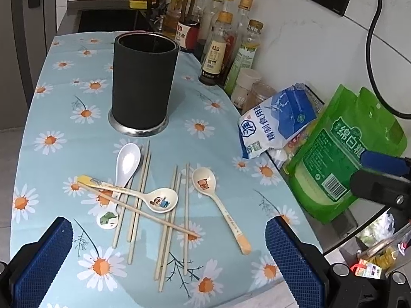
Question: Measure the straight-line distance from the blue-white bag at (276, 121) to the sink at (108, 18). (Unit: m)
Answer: 1.056m

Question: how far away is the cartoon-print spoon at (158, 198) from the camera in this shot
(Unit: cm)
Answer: 34.8cm

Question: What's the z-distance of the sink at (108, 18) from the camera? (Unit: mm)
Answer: 1076mm

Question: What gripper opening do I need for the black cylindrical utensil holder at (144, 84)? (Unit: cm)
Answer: 10.2cm

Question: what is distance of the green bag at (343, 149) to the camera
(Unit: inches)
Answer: 12.2in

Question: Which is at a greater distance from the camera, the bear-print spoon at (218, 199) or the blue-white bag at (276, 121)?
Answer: the blue-white bag

